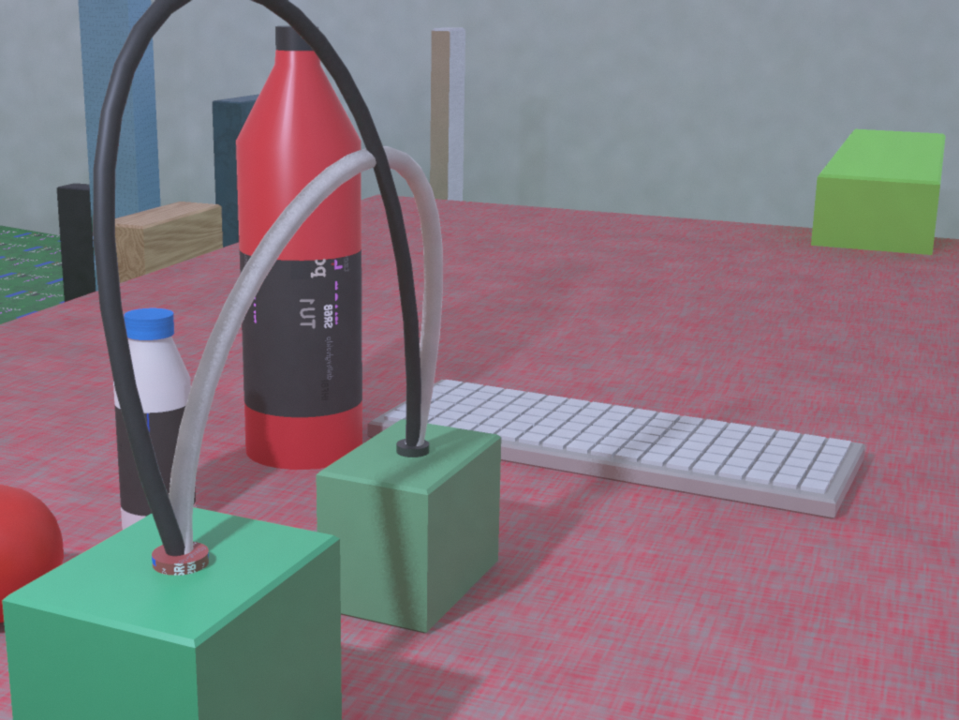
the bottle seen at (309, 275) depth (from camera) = 91.6 cm
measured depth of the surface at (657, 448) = 96.3 cm
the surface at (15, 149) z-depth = 550.6 cm
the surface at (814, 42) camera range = 359.5 cm
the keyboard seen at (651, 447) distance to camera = 97.4 cm
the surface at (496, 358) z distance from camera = 124.8 cm
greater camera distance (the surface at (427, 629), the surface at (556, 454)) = the surface at (556, 454)
